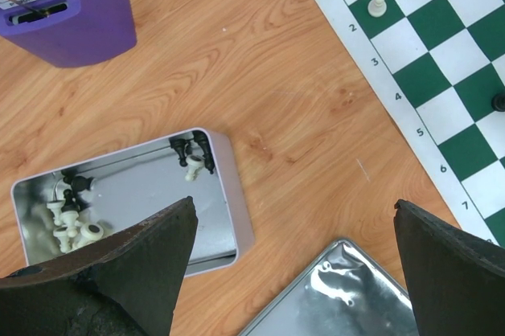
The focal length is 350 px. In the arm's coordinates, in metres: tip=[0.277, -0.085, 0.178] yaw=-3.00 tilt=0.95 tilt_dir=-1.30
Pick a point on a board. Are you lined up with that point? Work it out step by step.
Board: at (494, 28)
Going straight down, the gripper lands at: (326, 194)
Offset right in the image ≈ 0.143 m
Offset up in the image ≈ 0.144 m
Image right, in the arm's axes = (cos(yaw), sin(yaw)) = (cos(-3.00), sin(-3.00)) = (-0.990, -0.141)
Image up, in the arm's axes = (-sin(yaw), cos(yaw)) = (0.141, -0.990)
Move = offset right · image right + offset up · image up = 0.143 · (-0.990, -0.141) + 0.144 · (0.141, -0.990) = (-0.121, -0.163) m
Goal = tip + move = (0.277, -0.085) + (-0.121, -0.163) = (0.156, -0.248) m
Length of the move = √((-0.121)² + (-0.163)²) = 0.203 m
Lined up (within 0.02 m)? 0.203 ≥ 0.02, so no
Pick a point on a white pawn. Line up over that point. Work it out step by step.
White pawn: at (378, 6)
Going straight down, the gripper lands at: (326, 194)
Offset right in the image ≈ 0.044 m
Offset up in the image ≈ 0.163 m
Image right, in the arm's axes = (cos(yaw), sin(yaw)) = (cos(-3.00), sin(-3.00)) = (-0.990, -0.141)
Image up, in the arm's axes = (-sin(yaw), cos(yaw)) = (0.141, -0.990)
Move = offset right · image right + offset up · image up = 0.044 · (-0.990, -0.141) + 0.163 · (0.141, -0.990) = (-0.021, -0.168) m
Goal = tip + move = (0.277, -0.085) + (-0.021, -0.168) = (0.256, -0.253) m
Length of the move = √((-0.021)² + (-0.168)²) = 0.169 m
Lined up already (within 0.02 m)? 0.169 ≥ 0.02, so no
